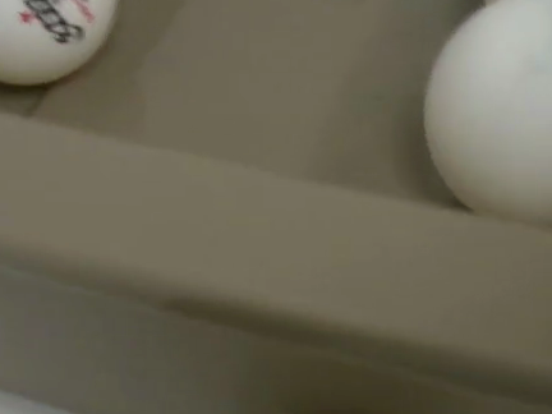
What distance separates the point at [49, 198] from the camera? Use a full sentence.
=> The point at [49, 198] appears at a camera distance of 9.5cm.
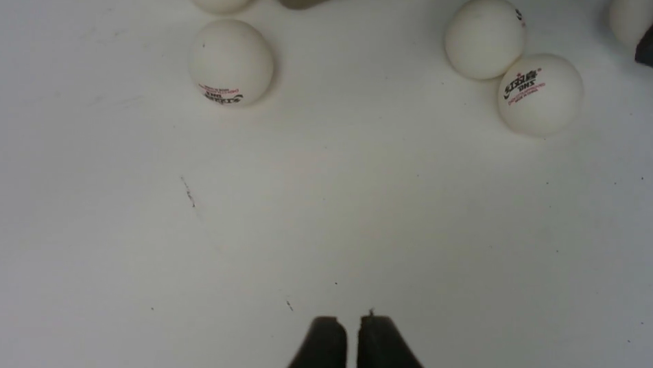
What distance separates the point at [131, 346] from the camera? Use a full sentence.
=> The point at [131, 346] appears at a camera distance of 27.2cm.
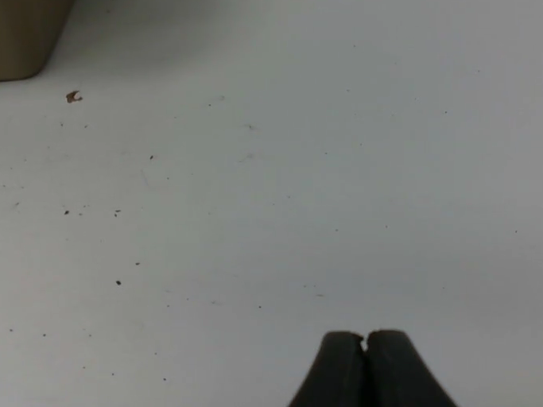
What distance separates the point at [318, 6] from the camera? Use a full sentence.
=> The point at [318, 6] appears at a camera distance of 43.0cm.
